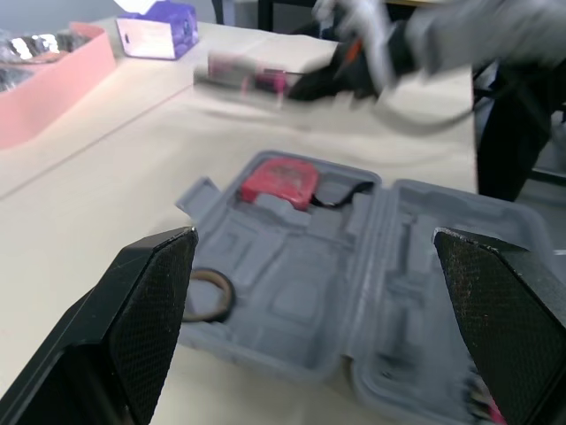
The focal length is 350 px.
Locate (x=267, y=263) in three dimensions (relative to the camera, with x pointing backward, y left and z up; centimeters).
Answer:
(-24.3, 1.1, -3.6)

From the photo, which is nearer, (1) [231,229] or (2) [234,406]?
(2) [234,406]

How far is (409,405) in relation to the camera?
0.533ft

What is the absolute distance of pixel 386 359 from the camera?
0.631ft

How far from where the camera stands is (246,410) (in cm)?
17.5

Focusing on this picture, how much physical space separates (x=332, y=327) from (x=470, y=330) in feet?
0.425

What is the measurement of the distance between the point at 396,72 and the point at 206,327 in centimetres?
27.9

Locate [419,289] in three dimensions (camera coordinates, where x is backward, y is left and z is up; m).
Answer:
(-0.229, -0.091, -0.052)

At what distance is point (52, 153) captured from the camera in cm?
36.7

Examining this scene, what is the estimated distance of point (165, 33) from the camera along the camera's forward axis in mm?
569

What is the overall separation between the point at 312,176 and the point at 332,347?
0.159m

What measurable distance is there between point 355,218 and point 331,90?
0.152 meters

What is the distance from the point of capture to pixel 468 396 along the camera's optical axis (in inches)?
7.14

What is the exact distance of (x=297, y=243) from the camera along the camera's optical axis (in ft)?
0.851

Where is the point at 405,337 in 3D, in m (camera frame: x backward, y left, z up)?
(-0.203, -0.072, -0.075)

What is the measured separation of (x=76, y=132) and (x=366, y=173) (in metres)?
0.335

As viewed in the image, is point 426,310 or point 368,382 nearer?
point 368,382

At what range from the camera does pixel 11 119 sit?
14.53 inches

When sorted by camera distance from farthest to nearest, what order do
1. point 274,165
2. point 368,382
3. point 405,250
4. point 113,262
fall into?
1. point 274,165
2. point 405,250
3. point 368,382
4. point 113,262

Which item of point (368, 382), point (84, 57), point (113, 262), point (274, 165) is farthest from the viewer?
point (84, 57)

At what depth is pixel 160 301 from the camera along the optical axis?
2.91 inches

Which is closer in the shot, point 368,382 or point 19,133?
point 368,382

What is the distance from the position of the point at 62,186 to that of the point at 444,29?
372mm
